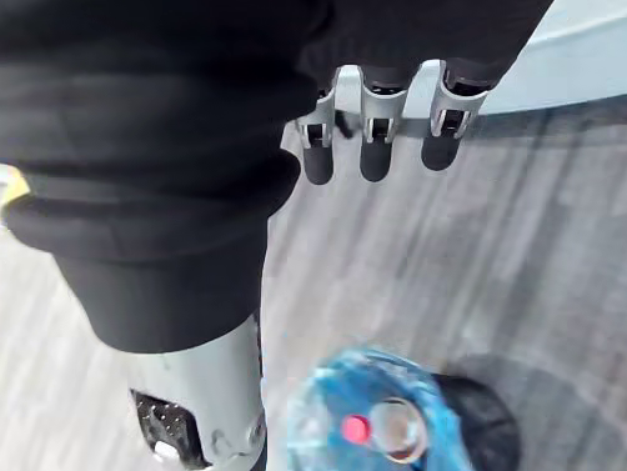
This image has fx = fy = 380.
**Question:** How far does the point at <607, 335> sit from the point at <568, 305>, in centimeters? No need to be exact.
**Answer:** About 6 cm.

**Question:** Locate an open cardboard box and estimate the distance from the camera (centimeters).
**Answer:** I can't spot any open cardboard box.

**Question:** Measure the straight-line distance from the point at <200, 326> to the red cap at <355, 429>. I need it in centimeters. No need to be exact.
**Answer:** About 42 cm.

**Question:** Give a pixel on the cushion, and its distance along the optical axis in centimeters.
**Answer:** I can't see the cushion here.

